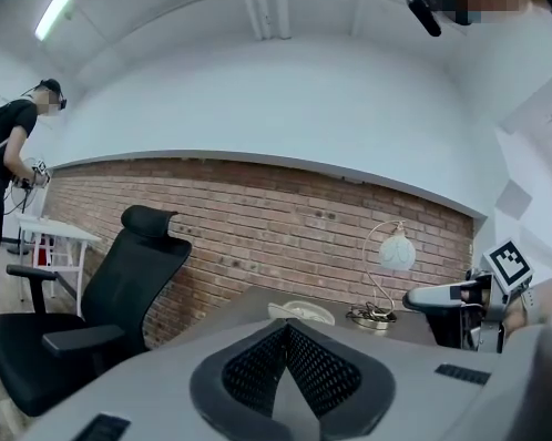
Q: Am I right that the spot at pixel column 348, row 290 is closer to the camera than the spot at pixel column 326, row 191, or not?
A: yes
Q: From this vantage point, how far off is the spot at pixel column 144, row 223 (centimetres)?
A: 72.5 centimetres
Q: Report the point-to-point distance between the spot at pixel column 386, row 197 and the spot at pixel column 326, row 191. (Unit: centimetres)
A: 36.8 centimetres
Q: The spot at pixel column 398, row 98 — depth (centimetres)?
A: 85.8 centimetres
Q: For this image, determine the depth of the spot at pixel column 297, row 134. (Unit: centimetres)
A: 87.4 centimetres
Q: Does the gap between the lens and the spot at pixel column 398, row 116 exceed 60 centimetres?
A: yes
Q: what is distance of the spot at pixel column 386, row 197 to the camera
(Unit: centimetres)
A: 87.5 centimetres
